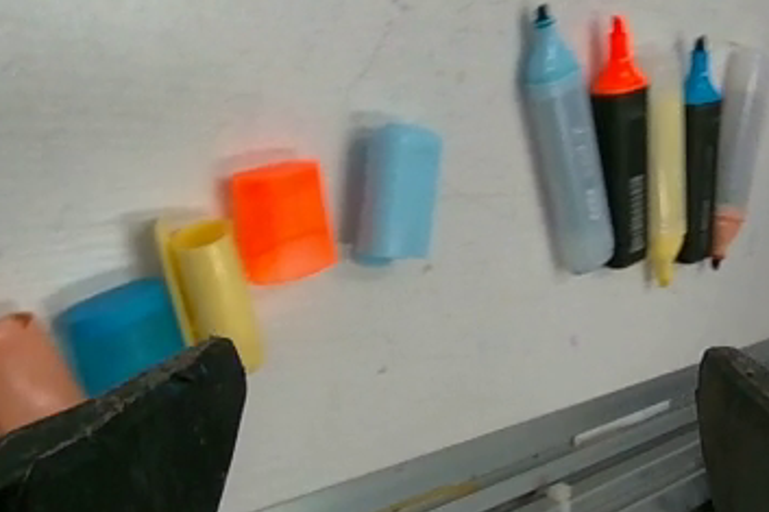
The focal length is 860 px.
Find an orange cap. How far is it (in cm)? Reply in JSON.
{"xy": [279, 218], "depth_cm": 23.6}
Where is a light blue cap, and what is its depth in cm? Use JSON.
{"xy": [395, 190], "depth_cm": 25.8}
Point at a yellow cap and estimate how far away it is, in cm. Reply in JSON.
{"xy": [212, 286], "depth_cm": 21.7}
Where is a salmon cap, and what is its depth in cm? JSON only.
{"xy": [7, 369], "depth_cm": 18.9}
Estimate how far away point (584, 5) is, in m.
0.324
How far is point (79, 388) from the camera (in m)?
0.211
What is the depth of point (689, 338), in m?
0.419
